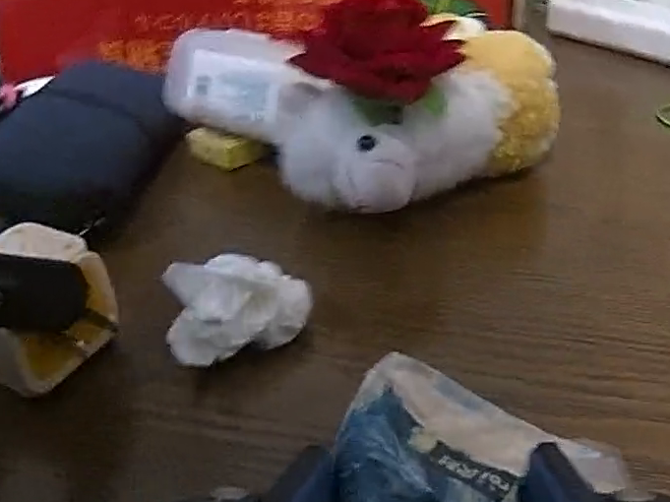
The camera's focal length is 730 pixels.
Q1. To pick up the crumpled white tissue, how wide is it across?
A1. 2.9 cm

Q2. For this image, determine the depth of the crumpled white tissue.
A2. 20.2 cm

Q3. How much length does the crumpled white tissue have?
A3. 4.2 cm

